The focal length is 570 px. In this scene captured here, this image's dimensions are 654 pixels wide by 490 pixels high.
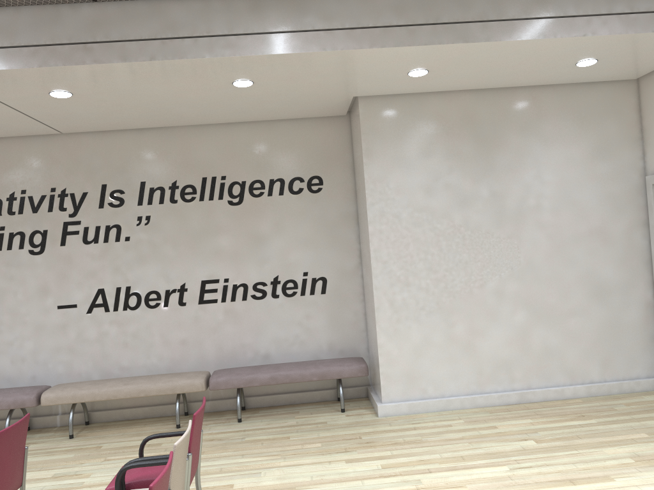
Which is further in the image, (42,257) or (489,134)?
(42,257)

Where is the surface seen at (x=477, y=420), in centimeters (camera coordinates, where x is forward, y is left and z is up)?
(579, -154, -179)

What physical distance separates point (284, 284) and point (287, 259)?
1.02ft

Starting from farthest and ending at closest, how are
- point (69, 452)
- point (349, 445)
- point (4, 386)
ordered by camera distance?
point (4, 386)
point (69, 452)
point (349, 445)

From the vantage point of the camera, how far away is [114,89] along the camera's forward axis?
17.1ft

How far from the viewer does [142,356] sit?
6895mm

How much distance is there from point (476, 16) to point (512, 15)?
12.1 inches

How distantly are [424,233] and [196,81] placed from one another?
286cm

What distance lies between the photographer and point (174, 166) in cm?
693

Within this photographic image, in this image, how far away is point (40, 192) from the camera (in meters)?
6.83

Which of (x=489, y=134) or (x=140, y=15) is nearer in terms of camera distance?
(x=140, y=15)

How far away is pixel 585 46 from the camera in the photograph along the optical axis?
16.6ft

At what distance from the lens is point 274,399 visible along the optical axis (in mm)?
6926

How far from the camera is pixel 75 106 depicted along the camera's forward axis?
5710 mm

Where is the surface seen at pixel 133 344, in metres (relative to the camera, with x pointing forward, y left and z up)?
(6.89, 2.36, -1.20)

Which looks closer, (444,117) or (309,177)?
(444,117)

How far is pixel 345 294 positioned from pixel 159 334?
2316 mm

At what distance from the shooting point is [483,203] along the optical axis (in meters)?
6.30

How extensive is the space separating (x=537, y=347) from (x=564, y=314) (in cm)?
49

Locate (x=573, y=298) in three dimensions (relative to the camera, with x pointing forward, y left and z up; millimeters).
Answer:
(6353, -2762, -599)

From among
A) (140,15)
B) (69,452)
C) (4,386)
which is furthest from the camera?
(4,386)

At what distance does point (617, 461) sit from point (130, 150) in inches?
237

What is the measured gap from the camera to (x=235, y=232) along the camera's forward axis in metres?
6.97
